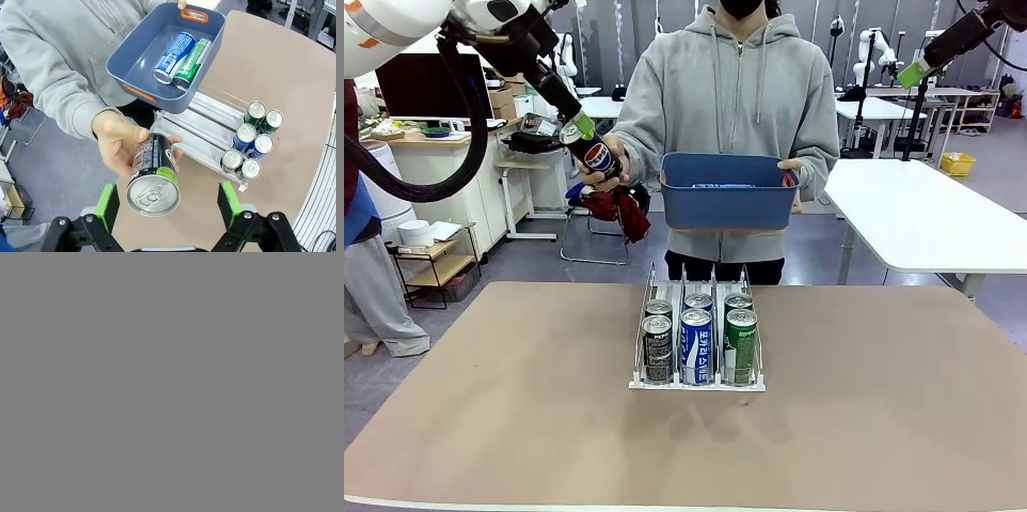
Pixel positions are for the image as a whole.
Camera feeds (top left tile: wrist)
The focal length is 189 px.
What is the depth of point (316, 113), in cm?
55.4
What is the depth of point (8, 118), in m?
1.563
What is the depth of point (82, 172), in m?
1.652
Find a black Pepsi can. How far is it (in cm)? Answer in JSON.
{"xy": [153, 178], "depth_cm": 18.3}
